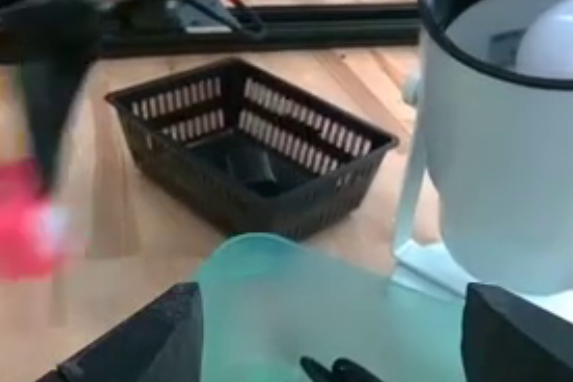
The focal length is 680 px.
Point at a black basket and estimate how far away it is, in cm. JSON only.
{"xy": [248, 144], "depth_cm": 48.3}
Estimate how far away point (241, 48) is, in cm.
63.8
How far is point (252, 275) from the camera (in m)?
0.30
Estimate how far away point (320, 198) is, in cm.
38.7
